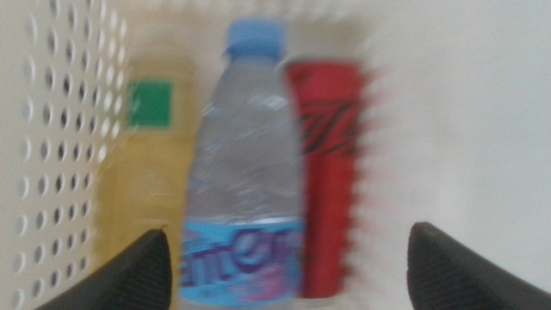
**Question:** Straight-line distance, gripper fingertips to the red can @ 327,172? Roughly is fine. Tell me briefly.
**Answer:** 126 millimetres.

